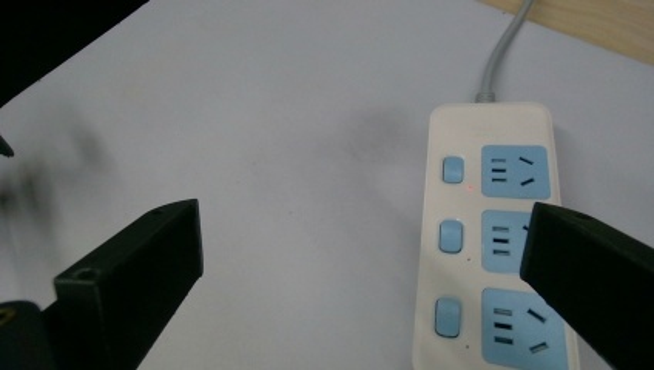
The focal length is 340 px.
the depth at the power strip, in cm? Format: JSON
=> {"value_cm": 15.6}
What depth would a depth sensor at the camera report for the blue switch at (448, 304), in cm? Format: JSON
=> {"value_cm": 16.4}
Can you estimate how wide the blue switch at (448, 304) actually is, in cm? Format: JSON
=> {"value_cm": 1.2}
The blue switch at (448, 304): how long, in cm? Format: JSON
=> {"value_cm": 1.8}
